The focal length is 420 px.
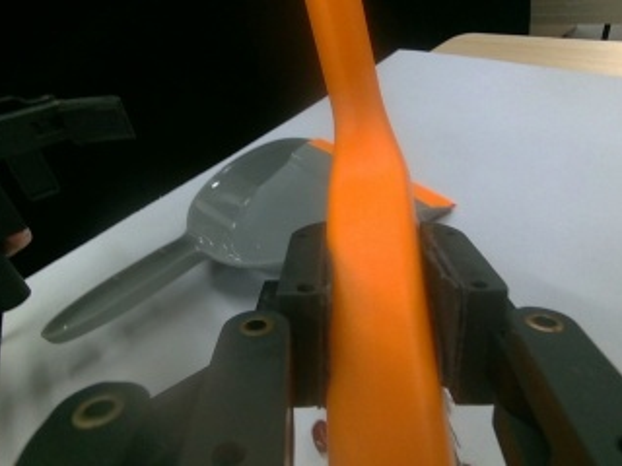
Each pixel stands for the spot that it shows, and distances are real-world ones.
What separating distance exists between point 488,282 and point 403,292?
1.6 centimetres

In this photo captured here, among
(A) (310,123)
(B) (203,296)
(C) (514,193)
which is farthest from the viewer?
(A) (310,123)

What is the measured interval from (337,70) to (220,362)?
6.5cm

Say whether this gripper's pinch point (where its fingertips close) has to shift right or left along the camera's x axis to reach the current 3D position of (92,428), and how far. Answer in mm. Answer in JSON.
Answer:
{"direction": "left", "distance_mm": 43}

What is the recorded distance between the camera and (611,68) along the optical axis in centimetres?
35.7

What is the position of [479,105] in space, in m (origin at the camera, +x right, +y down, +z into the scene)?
(0.145, -0.110, 0.355)

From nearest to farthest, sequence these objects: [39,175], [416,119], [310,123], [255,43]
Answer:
1. [39,175]
2. [416,119]
3. [310,123]
4. [255,43]

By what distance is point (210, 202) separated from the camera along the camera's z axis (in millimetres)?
333

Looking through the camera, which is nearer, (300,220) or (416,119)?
(300,220)

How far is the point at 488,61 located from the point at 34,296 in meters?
0.47

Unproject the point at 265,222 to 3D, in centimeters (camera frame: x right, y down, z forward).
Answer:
(-3.5, -0.8, 33.4)

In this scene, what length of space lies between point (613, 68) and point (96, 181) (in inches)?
29.85

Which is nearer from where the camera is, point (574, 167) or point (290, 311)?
point (290, 311)

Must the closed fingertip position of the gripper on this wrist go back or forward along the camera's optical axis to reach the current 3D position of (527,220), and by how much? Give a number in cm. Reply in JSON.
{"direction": "forward", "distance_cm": 13.0}

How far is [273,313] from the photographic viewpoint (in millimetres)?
74

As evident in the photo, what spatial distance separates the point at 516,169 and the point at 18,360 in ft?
1.25

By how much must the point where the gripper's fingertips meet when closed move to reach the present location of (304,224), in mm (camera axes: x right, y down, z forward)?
(-20, -13, 204)

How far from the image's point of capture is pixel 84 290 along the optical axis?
0.36m

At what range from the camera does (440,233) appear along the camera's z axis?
96 mm

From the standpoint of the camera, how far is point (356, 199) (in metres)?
0.09

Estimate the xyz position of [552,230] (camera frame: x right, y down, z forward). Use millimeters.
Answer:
(137, -2, 230)

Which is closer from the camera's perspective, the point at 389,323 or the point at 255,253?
the point at 389,323

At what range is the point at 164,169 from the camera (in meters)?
0.80

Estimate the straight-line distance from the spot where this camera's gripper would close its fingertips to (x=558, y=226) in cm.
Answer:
17.3

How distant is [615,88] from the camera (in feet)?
1.00

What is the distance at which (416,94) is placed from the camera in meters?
0.41
